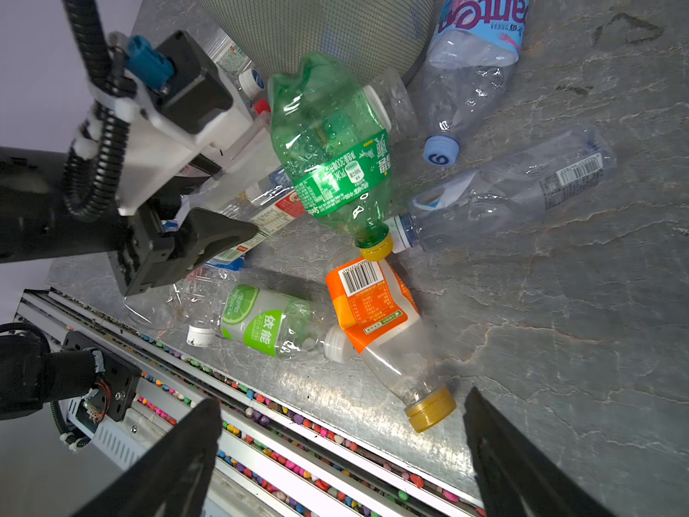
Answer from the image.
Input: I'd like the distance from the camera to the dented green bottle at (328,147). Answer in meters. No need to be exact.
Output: 0.19 meters.
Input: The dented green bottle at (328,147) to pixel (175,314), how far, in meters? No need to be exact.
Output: 0.36 meters.
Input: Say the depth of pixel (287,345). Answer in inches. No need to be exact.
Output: 11 inches.
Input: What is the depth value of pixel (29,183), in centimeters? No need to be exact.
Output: 14 centimeters.
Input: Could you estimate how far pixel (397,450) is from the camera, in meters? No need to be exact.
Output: 0.28 meters.
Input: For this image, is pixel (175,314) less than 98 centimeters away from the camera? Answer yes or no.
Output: Yes.
